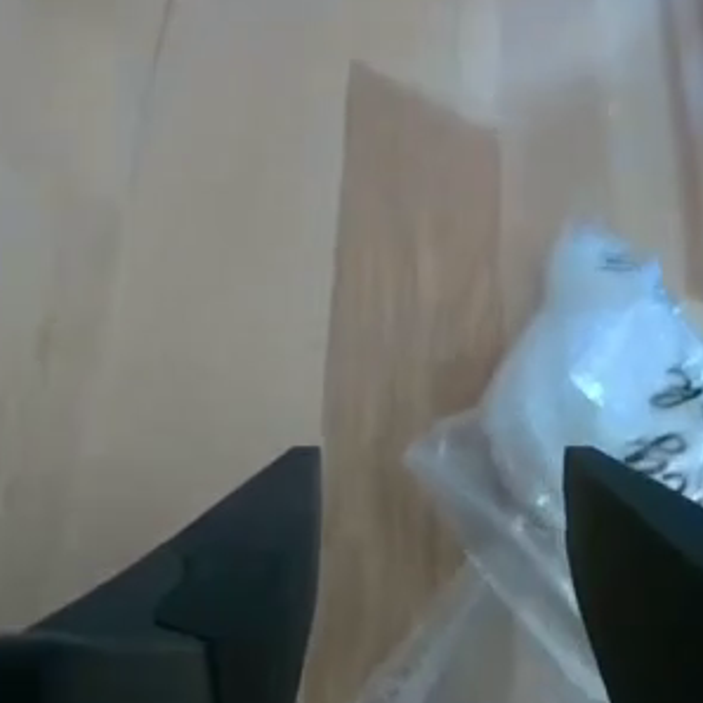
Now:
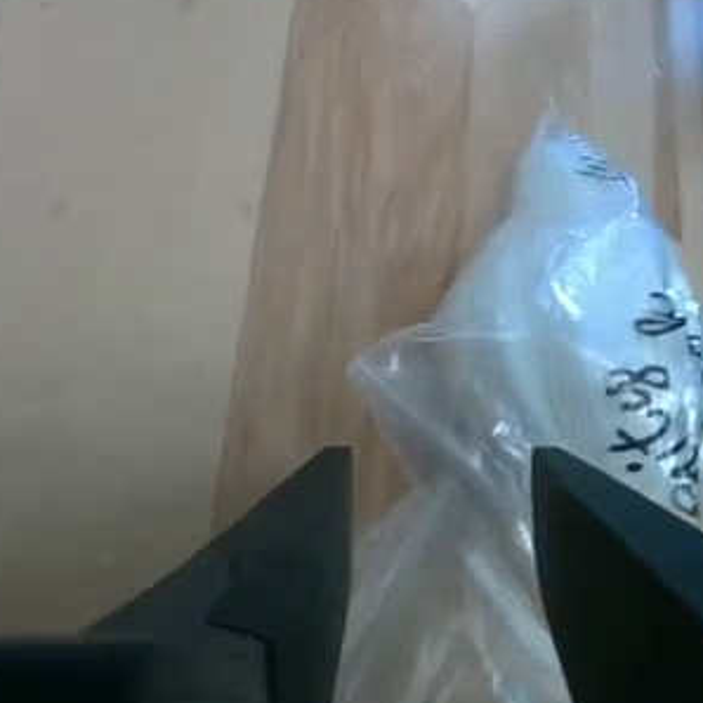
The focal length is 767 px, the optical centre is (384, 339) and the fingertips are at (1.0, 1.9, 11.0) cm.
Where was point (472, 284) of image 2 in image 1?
[507, 375]
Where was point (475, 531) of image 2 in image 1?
[523, 589]
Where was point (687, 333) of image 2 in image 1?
out of view
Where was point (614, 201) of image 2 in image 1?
[631, 290]
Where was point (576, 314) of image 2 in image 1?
[596, 395]
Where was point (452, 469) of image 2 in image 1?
[497, 536]
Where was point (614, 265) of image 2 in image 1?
[632, 347]
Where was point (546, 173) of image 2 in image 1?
[570, 272]
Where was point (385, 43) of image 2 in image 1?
[421, 178]
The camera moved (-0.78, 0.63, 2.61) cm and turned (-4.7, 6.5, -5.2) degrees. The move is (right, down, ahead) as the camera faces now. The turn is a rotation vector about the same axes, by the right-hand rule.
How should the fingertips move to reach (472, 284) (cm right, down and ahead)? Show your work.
In image 1: (507, 375)
Lens distortion: small
With the camera's turn undone = (507, 375) rotated by (4.7, -6.5, 5.2) degrees = (418, 319)
Shift in x = 418 - 472 = -54 px
Pixels from centre = 418 - 384 = 34 px
Depth = (focal length * move right - pixels from centre * move ahead) / shift = (767 * (-0.78) - 34 * 2.61) / (-54) = (-598.26 - 88.74) / (-54) = -687 / (-54) = 12.7 cm
Right of the camera = (x - centre x) * depth / focal length = (472 - 384) * 12.7 / 767 = 1.5 cm
Down from the camera = (y - centre y) * depth / focal length = (284 - 339) * 12.7 / 767 = -0.9 cm
Offset = (right, down, depth) - fingertips = (1.5, -0.9, 12.7) - (1.0, 1.9, 11.0) = (0.5, -2.8, 1.7) cm
Between the fingers? no
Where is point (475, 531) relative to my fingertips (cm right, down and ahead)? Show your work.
In image 1: (523, 589)
Lens distortion: small
With the camera's turn undone = (523, 589) rotated by (4.7, -6.5, 5.2) degrees = (413, 526)
Shift in x = 413 - 475 = -62 px
Pixels from centre = 413 - 384 = 29 px
Depth = (focal length * move right - pixels from centre * move ahead) / shift = (767 * (-0.78) - 29 * 2.61) / (-62) = (-598.26 - 75.69) / (-62) = -673.95 / (-62) = 10.9 cm
Right of the camera = (x - centre x) * depth / focal length = (475 - 384) * 10.9 / 767 = 1.3 cm
Down from the camera = (y - centre y) * depth / focal length = (531 - 339) * 10.9 / 767 = 2.7 cm
Offset = (right, down, depth) - fingertips = (1.3, 2.7, 10.9) - (1.0, 1.9, 11.0) = (0.3, 0.8, -0.1) cm
Between the fingers? yes
